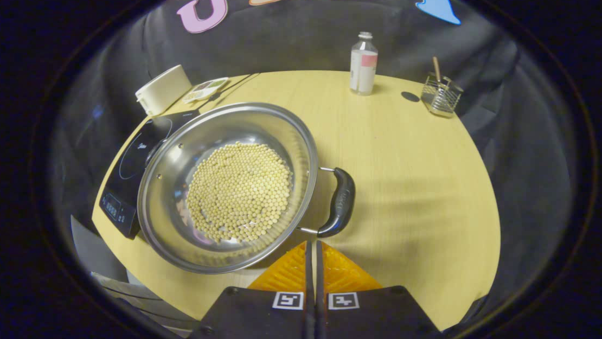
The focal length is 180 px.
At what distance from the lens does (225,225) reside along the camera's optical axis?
0.220 meters

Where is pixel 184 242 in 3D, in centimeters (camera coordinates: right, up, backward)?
(-16.9, -11.5, -18.5)

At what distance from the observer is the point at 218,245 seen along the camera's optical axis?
0.200 meters

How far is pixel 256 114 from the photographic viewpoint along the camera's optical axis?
25.7 centimetres

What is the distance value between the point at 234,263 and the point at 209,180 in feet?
0.572

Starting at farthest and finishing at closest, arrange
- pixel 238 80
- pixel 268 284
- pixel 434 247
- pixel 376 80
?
pixel 238 80
pixel 376 80
pixel 434 247
pixel 268 284

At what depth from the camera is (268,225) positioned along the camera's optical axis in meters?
0.213

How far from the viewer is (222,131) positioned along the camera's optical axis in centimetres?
28.6

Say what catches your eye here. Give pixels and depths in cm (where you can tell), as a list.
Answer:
- black induction cooktop (129, 176)
- yellow wooden table (411, 192): 22.2 cm

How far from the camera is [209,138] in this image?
0.286 meters

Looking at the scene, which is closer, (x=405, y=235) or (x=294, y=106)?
(x=405, y=235)

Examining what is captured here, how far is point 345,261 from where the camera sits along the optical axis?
0.103 m

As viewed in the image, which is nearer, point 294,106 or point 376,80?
point 294,106

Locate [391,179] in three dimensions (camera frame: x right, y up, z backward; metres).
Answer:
(0.139, -0.017, -0.241)

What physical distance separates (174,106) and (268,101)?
45.8 cm

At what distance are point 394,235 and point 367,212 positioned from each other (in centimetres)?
5.2

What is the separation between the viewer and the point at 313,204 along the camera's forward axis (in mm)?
236

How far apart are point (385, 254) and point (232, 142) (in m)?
0.315
